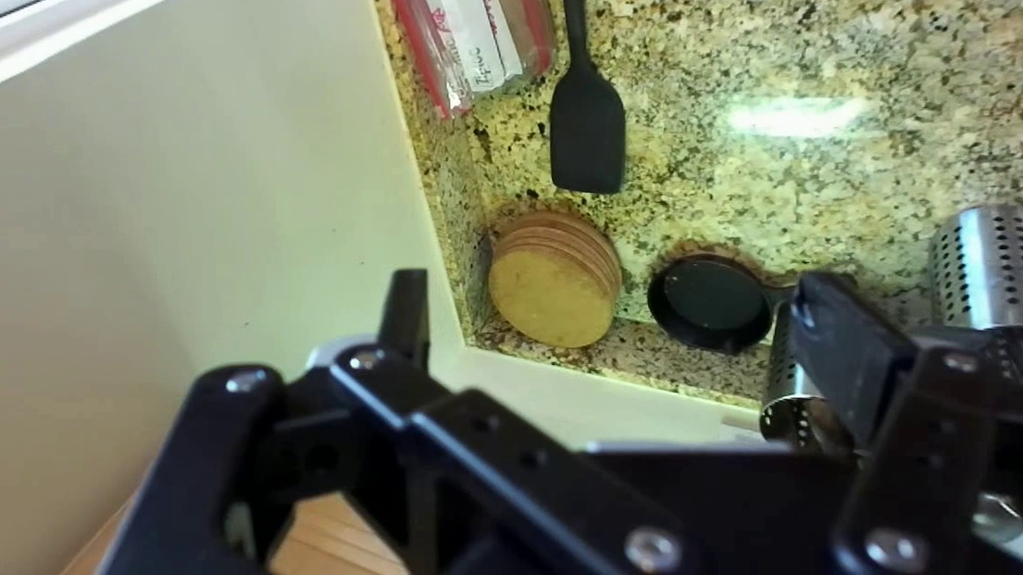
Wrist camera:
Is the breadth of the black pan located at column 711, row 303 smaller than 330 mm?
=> Yes
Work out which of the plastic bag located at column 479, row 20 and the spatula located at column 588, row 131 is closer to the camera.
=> The plastic bag, it seems.
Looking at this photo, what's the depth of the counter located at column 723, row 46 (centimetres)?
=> 70.9 cm from the camera.
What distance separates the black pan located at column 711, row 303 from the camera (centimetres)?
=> Depth: 91.4 cm.
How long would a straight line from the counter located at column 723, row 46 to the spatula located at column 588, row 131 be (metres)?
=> That's roughly 0.187 m.
